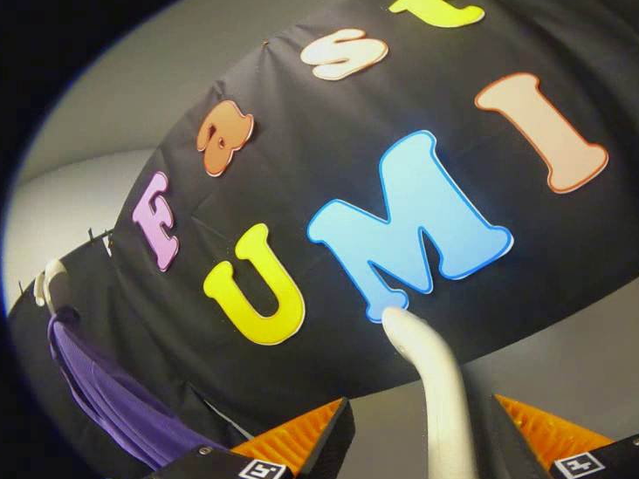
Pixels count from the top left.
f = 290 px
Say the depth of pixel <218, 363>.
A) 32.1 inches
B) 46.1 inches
A
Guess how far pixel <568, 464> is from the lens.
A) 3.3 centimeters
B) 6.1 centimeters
A
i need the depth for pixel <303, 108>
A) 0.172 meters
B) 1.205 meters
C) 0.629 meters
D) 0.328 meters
C
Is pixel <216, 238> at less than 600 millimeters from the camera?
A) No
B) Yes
A
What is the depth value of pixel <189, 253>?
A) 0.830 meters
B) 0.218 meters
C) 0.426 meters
A
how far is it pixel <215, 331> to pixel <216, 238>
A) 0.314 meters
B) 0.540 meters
A
